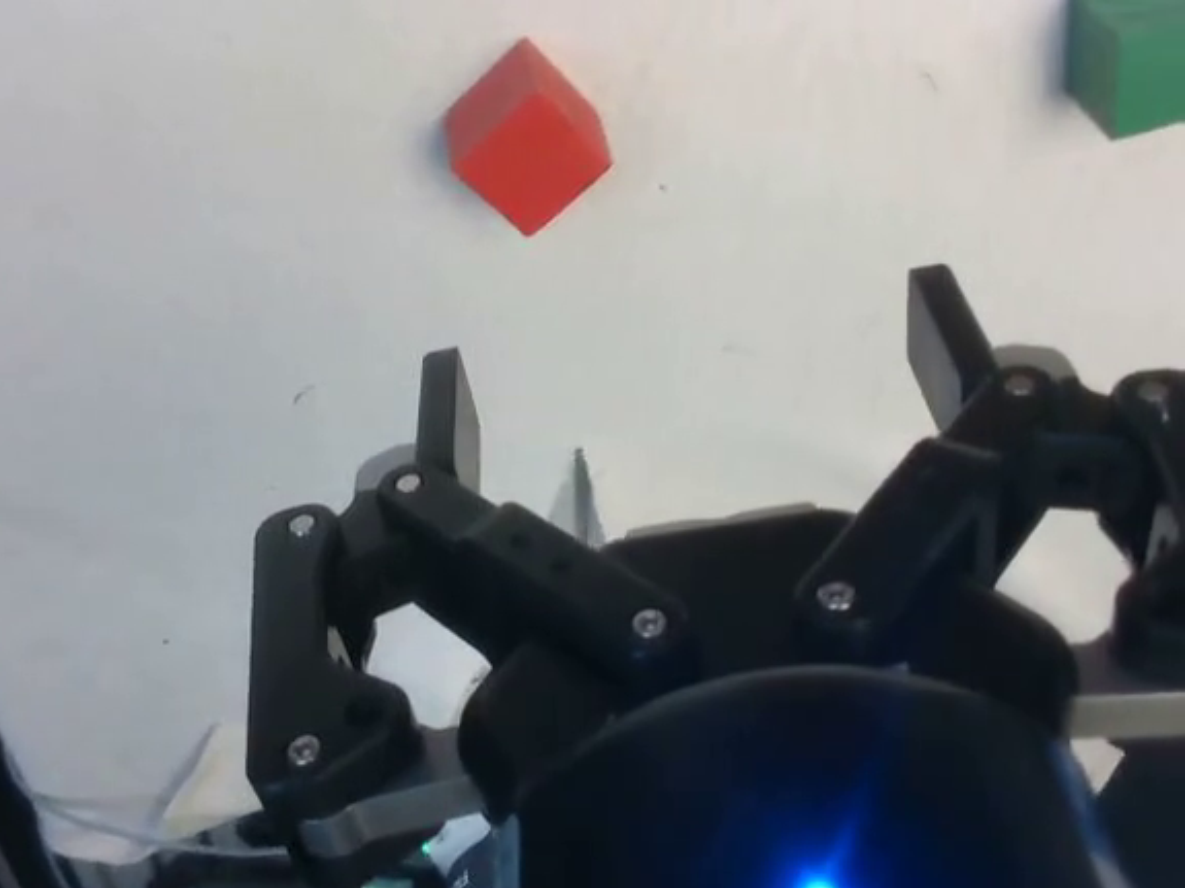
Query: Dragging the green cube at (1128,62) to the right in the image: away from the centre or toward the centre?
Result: away from the centre
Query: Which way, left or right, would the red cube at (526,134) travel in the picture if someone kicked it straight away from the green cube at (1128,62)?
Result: left
